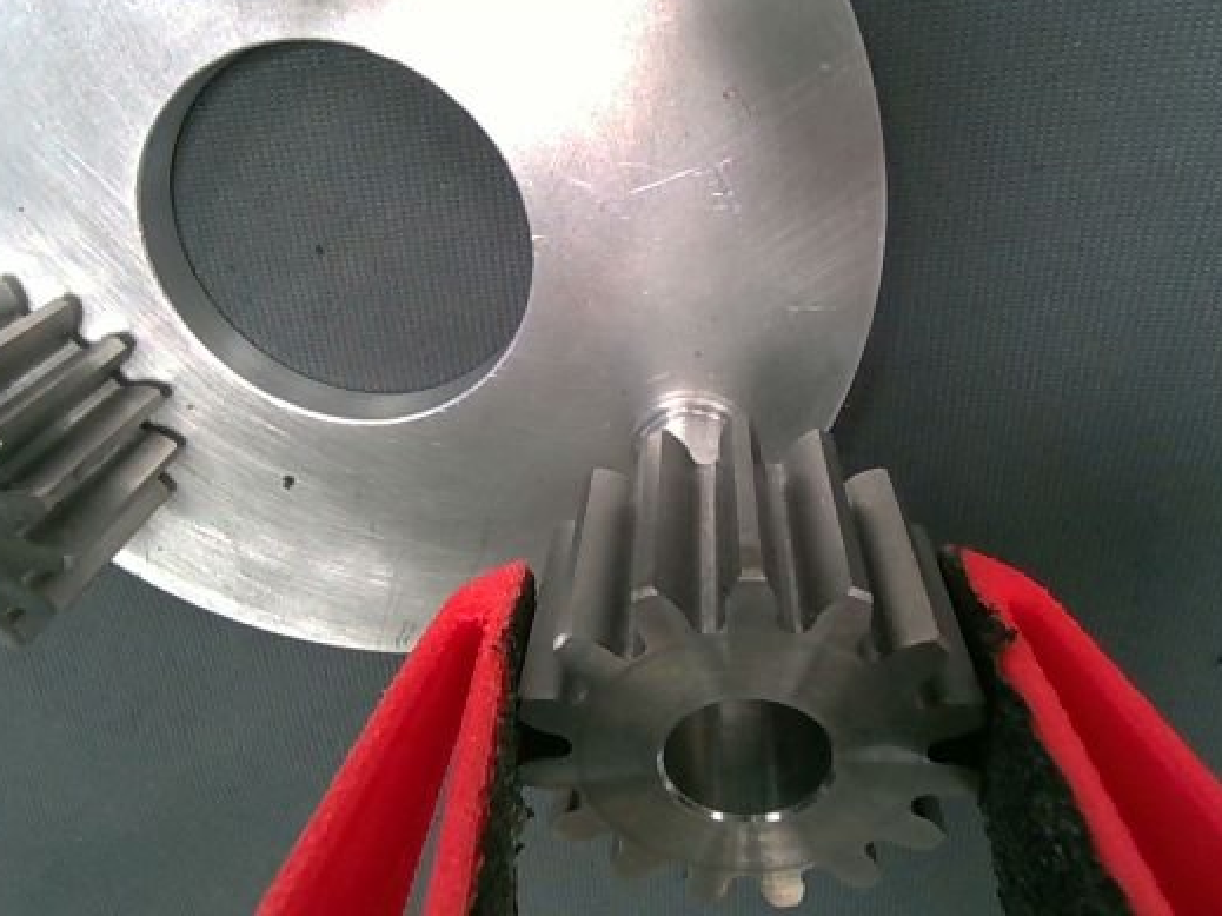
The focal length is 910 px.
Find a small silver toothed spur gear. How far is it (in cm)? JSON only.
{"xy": [726, 691], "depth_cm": 7.7}
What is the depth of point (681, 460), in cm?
9.4
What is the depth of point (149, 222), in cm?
11.7
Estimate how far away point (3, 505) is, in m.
0.102
